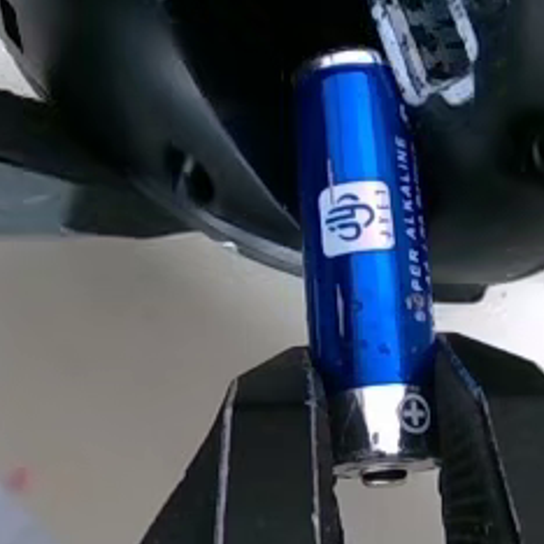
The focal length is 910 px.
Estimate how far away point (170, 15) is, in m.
0.106
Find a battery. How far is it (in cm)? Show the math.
Location: (368, 301)
Edges: (349, 49), (383, 473)
Apparent size = √((383 − 349)² + (473 − 49)²) = 425 px
True size ≈ 4.8 cm
Distance from the camera = focal length × true size / apparent size = 910 × 4.8 / 425 = 10.3 cm
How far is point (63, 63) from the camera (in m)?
0.120
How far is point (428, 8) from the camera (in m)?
0.098
